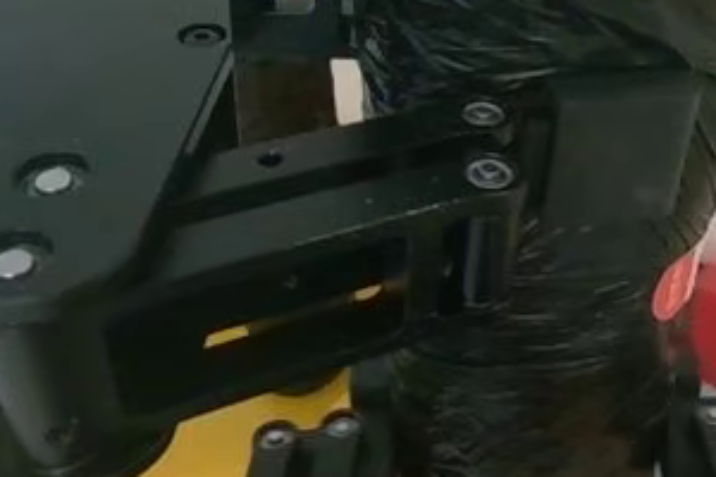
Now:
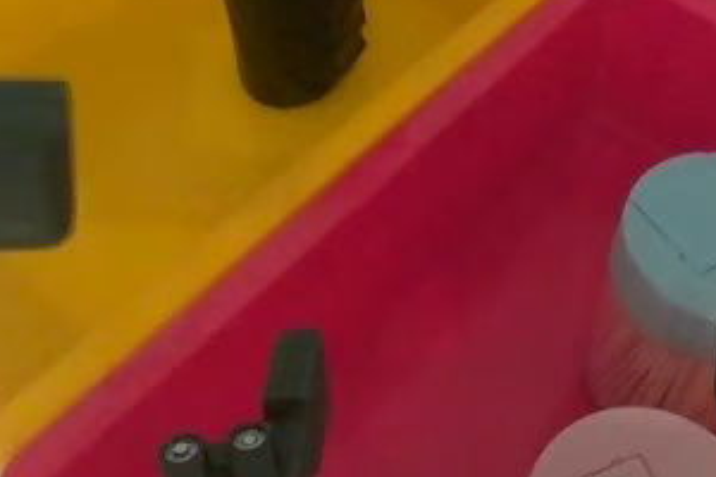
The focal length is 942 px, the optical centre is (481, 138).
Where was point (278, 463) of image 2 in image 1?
on the gripper
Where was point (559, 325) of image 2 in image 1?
out of view
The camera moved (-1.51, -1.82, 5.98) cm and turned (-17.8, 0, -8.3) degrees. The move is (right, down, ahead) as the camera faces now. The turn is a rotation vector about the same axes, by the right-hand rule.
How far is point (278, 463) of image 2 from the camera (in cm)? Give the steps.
Match in image 1: it moves with the camera, so can't triangulate
Depth ≈ 14.4 cm
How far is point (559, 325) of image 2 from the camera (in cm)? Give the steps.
Match in image 1: out of view, so can't triangulate
Depth ≈ 32.2 cm
